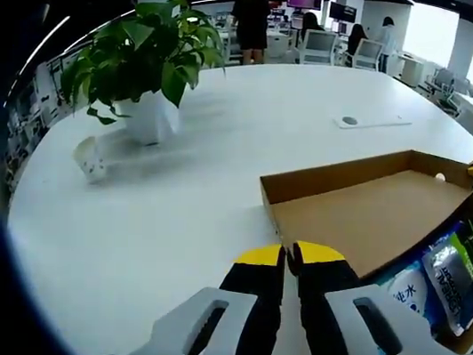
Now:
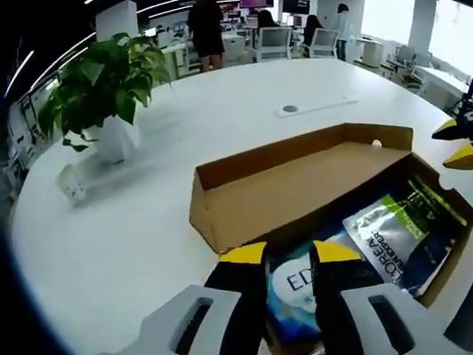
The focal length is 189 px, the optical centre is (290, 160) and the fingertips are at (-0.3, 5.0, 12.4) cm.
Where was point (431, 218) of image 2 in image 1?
out of view
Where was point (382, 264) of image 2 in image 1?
[447, 301]
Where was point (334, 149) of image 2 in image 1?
[398, 176]
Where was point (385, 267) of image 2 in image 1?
[448, 304]
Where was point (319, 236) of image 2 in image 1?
[393, 269]
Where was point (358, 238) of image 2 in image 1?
[433, 275]
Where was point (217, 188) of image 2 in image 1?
[284, 203]
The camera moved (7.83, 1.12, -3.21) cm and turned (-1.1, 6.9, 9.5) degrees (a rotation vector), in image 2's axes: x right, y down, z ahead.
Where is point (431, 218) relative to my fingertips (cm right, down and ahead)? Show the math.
In image 1: out of view, so can't triangulate
Estimated depth ≈ 18.6 cm
Right of the camera ≈ 18.3 cm
Down from the camera ≈ 7.5 cm
Offset = (right, down, depth) − fingertips = (18.3, 7.5, 18.6) − (-0.3, 5.0, 12.4) = (18.6, 2.5, 6.2) cm
Would closing now pinch that exact spot? no
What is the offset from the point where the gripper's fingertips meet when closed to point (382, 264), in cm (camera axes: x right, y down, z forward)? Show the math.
In image 1: (447, 301)
Lens distortion: too large to triangulate
Estimated depth ≈ 15.2 cm
Right of the camera ≈ 9.2 cm
Down from the camera ≈ 10.4 cm
Offset = (right, down, depth) − fingertips = (9.2, 10.4, 15.2) − (-0.3, 5.0, 12.4) = (9.5, 5.4, 2.8) cm
Would closing now pinch that exact spot? no
